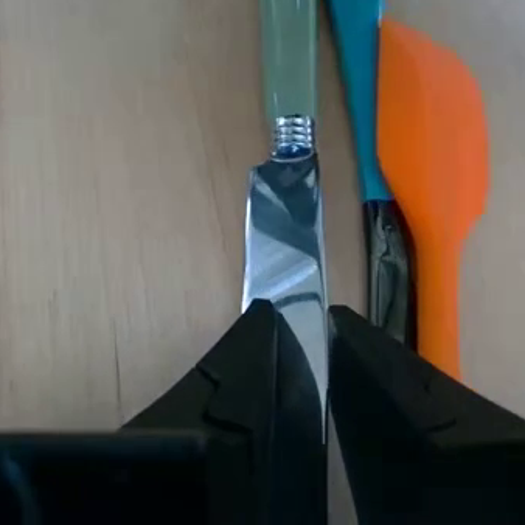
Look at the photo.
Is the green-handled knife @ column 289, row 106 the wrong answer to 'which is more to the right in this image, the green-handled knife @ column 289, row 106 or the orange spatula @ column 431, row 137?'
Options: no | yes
yes
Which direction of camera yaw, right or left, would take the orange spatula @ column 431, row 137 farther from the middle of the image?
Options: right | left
left
